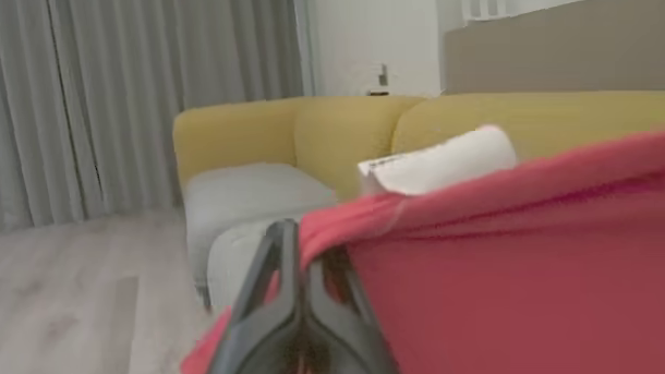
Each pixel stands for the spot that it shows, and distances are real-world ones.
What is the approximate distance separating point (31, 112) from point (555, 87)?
3.104 m

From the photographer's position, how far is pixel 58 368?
152.5 cm

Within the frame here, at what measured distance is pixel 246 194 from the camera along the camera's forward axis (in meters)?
2.083

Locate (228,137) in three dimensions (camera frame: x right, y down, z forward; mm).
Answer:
(-575, -272, 2922)

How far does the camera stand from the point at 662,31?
1.124m

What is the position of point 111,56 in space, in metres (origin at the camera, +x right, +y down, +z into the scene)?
(-1.431, -0.851, 3.386)

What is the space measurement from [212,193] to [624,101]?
157.8 centimetres

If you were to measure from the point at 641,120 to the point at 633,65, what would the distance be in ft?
1.423

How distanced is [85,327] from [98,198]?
6.141 feet

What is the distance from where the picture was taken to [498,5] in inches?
78.19

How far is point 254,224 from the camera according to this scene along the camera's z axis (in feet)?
5.219

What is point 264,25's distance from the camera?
3681 millimetres

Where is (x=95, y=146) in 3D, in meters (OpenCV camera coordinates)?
(-1.559, -0.267, 3.422)

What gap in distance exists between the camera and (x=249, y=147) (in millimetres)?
2924

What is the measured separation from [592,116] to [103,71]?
317.0 cm

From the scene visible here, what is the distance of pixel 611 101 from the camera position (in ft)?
3.221

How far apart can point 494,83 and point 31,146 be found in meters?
2.916

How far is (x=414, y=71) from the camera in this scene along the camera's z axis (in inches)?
85.14
